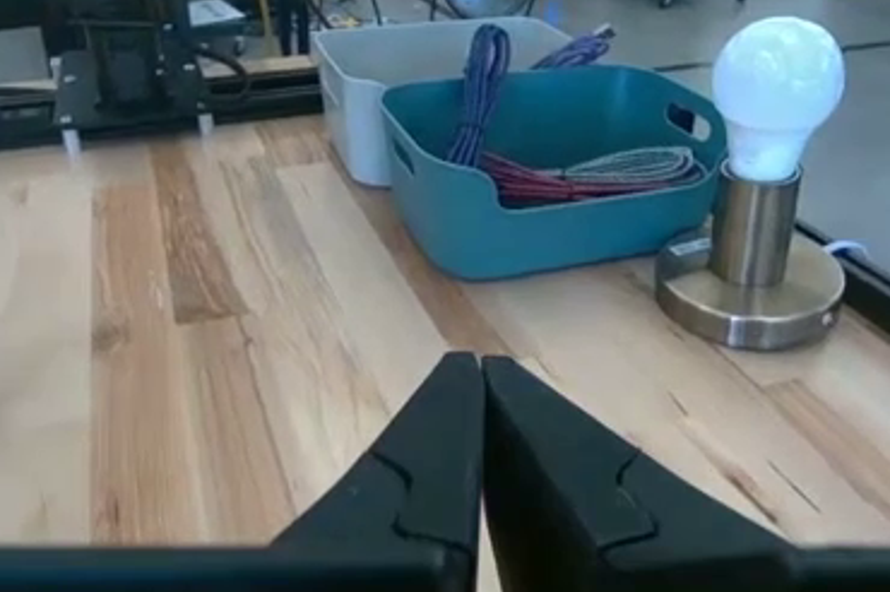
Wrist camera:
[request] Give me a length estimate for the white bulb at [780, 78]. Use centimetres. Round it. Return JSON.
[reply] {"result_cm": 8}
